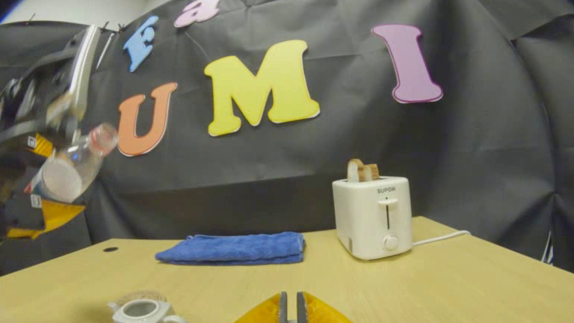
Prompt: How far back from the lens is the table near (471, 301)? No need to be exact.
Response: The depth of the table near (471, 301) is 17 centimeters.

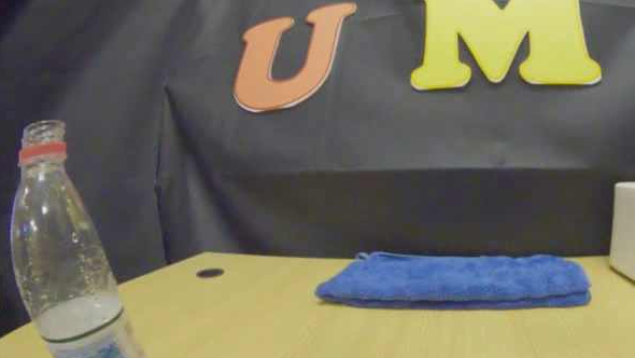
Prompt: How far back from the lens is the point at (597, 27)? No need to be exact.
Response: The depth of the point at (597, 27) is 43 centimeters.

